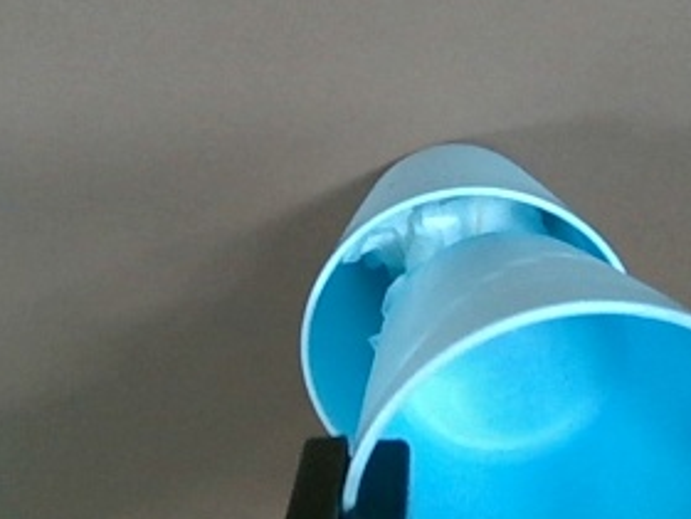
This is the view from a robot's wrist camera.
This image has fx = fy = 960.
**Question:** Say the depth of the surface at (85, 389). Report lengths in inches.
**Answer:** 12.4 in.

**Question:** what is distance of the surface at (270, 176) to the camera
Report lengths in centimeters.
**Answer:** 28.7 cm.

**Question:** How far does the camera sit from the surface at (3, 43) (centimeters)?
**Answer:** 28.0 cm.

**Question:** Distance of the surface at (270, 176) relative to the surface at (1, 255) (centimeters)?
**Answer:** 8.6 cm.

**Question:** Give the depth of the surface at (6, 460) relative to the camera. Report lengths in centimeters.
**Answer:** 32.3 cm.

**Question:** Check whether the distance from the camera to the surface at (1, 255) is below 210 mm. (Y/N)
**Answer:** N.

